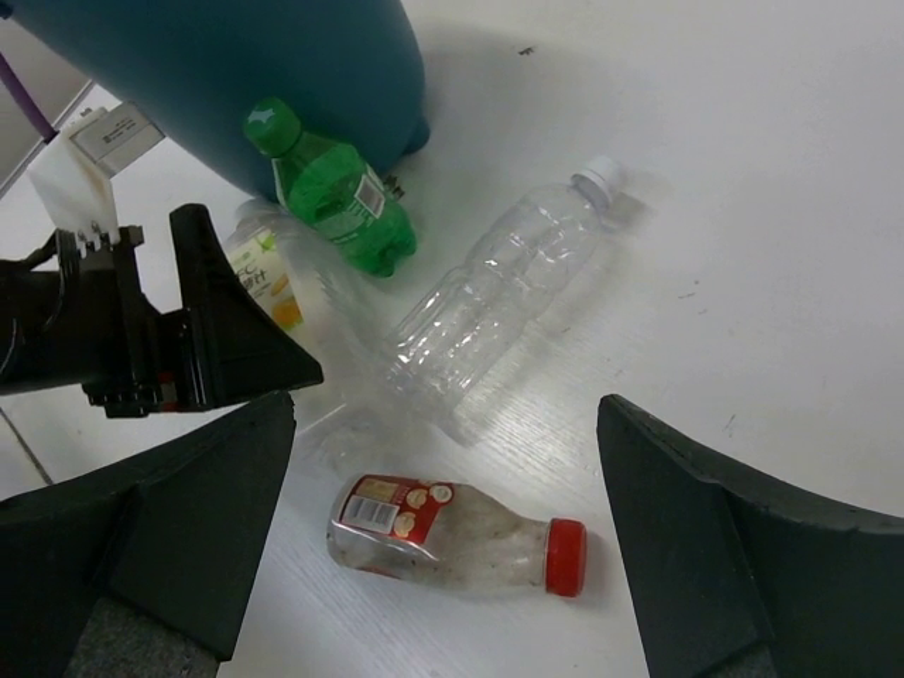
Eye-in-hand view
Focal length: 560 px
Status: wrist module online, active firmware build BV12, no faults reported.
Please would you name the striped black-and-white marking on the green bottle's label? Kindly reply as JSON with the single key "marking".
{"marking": "barcode"}
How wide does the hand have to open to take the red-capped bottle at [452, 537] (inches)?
2.4
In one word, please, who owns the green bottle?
Unknown
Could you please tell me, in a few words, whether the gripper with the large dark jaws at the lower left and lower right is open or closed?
It is open.
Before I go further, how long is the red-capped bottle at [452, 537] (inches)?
5.8
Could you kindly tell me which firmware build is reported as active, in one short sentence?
The active firmware build is BV12.
